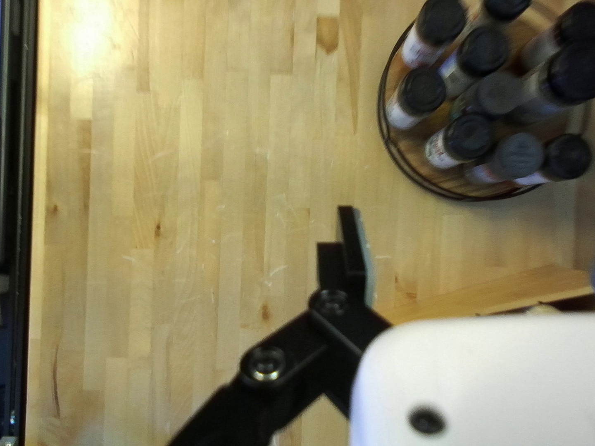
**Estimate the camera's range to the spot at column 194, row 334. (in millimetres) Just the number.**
560

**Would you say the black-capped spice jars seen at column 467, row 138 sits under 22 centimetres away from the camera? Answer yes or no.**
no

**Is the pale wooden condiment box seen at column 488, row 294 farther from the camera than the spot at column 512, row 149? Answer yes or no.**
yes

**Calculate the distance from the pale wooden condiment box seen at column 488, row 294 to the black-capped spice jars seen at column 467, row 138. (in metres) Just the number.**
0.197

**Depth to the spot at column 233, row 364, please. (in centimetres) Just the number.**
56.0

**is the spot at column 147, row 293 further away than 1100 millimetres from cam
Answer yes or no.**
no

